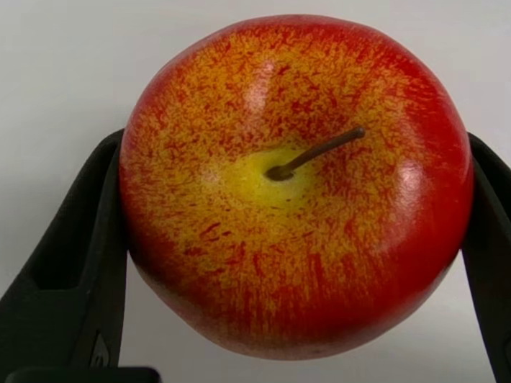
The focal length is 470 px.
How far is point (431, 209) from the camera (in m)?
0.083
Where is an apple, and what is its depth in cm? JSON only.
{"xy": [297, 155], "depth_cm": 8.9}
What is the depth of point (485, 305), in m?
0.091
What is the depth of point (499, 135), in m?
0.190
